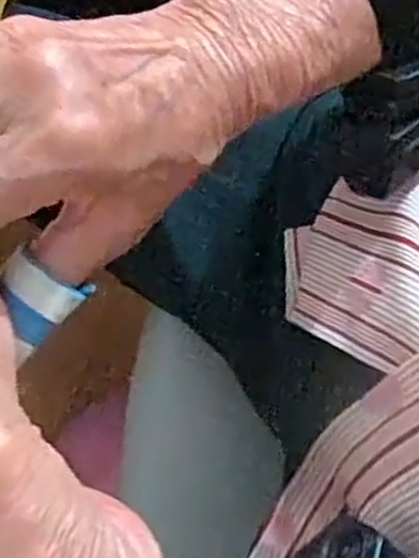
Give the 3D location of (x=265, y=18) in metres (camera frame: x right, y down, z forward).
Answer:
(0.019, -0.088, 0.250)

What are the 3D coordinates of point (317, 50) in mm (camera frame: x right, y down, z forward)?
(37, -77, 252)

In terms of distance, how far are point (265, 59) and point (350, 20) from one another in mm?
34

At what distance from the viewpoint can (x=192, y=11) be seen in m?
0.251

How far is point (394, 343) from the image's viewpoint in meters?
0.275

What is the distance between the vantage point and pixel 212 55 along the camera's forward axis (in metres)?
0.243

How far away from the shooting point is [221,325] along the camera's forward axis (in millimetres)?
407

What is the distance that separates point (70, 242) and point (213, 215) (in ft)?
0.554

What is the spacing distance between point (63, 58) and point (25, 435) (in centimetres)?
9.7

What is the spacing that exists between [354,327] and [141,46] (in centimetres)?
13.2

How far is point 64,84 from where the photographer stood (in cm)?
20.1

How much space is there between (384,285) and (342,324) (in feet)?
0.073

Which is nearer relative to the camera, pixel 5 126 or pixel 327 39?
pixel 5 126

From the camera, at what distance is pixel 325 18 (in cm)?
25.2

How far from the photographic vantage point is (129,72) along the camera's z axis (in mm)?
221

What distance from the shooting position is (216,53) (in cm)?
24.3

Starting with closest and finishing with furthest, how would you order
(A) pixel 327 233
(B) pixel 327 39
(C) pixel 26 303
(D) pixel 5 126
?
(D) pixel 5 126, (C) pixel 26 303, (B) pixel 327 39, (A) pixel 327 233

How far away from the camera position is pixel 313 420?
38.9 centimetres

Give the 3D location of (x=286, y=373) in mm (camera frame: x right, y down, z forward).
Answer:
(39, 45, 395)

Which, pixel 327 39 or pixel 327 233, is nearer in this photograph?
pixel 327 39

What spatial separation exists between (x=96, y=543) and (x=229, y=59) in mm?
146

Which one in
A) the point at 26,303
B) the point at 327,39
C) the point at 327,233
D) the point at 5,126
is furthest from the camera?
the point at 327,233
